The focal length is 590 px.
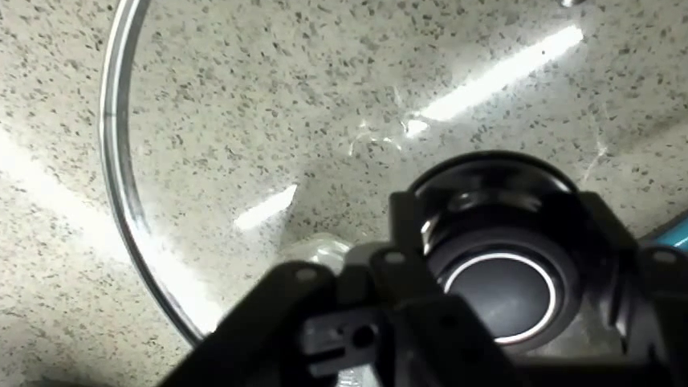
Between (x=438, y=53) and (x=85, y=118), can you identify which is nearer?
(x=438, y=53)

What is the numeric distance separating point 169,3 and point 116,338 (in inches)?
11.98

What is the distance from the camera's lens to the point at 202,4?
297 millimetres

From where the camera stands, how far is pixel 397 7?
0.278 meters

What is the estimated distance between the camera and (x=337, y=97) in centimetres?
31.5

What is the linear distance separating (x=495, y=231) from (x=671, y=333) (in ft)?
0.214

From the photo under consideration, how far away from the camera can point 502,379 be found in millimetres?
82

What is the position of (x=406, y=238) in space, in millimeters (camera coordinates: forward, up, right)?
(138, -11, 15)

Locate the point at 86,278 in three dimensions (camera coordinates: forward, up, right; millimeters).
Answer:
(453, -62, -189)

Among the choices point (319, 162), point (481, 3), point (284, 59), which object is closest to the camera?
point (481, 3)

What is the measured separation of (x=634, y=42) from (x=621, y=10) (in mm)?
18

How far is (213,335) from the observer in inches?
4.06

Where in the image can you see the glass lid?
(323,47)

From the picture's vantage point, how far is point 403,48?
0.290m

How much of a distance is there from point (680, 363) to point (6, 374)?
0.607 metres

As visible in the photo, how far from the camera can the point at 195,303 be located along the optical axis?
449 millimetres

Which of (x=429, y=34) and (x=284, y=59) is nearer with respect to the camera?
(x=429, y=34)

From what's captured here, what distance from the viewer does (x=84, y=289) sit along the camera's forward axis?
46.2 centimetres
